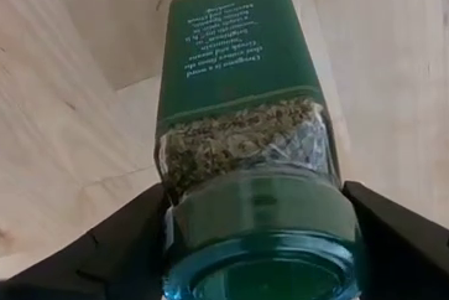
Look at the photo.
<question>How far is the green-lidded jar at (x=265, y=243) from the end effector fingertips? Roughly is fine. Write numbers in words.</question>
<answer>four centimetres</answer>
